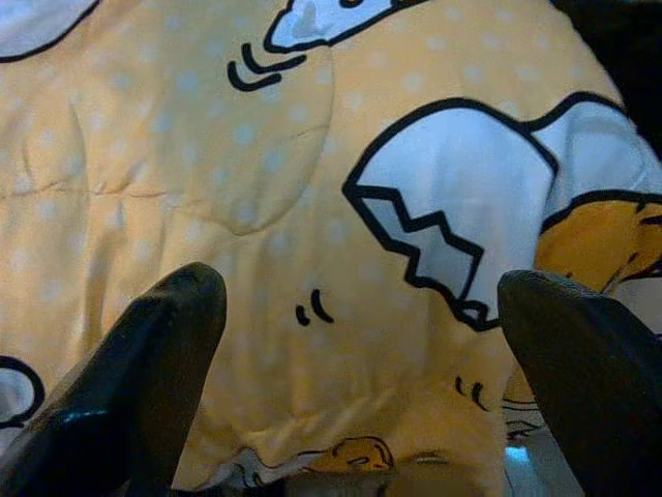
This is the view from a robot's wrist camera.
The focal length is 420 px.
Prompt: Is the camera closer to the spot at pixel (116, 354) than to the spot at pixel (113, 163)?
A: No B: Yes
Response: B

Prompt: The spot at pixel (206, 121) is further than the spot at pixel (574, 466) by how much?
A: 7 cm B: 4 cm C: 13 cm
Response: C

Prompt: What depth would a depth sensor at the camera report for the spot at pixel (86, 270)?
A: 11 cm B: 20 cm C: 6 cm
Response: B

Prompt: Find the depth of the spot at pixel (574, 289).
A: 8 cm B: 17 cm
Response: A

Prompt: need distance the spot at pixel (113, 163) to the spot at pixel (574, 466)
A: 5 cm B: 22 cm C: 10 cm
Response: B

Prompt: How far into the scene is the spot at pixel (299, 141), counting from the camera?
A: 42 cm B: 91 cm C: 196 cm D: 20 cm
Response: D

